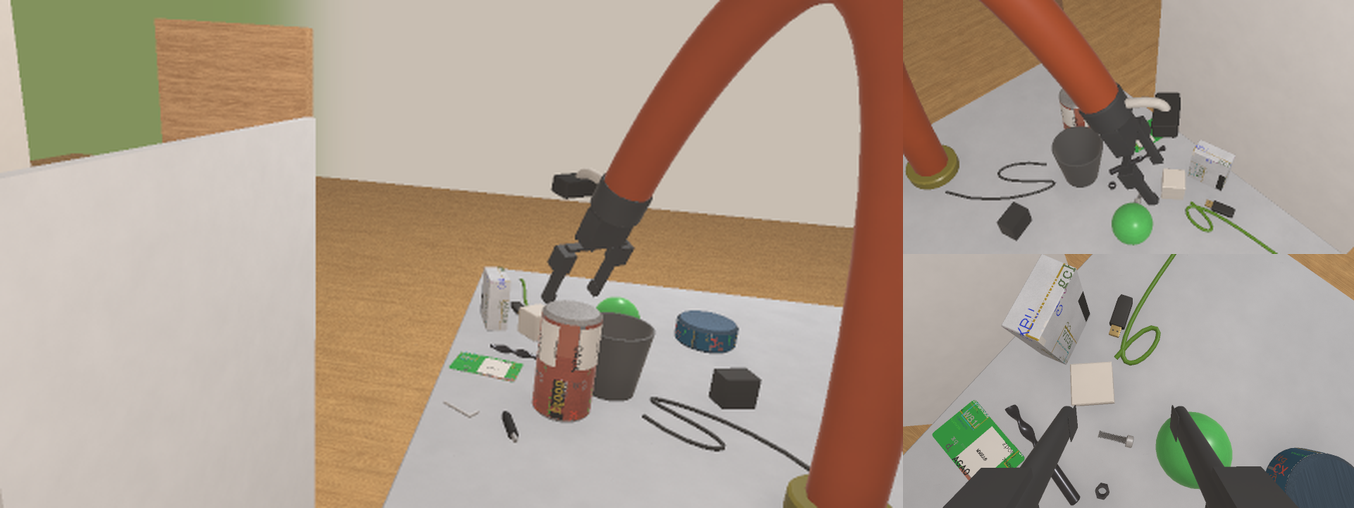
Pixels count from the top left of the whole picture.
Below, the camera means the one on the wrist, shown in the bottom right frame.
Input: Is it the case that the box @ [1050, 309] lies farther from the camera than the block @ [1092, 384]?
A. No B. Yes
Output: A
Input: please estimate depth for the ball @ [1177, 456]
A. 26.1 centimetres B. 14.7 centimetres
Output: B
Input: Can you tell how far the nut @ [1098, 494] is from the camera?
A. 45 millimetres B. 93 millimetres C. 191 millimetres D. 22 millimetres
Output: C
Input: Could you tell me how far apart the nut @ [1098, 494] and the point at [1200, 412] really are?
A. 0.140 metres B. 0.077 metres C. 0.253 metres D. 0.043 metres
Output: A
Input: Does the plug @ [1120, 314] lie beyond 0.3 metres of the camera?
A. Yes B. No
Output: B
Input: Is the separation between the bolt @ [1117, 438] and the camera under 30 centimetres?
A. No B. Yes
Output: B
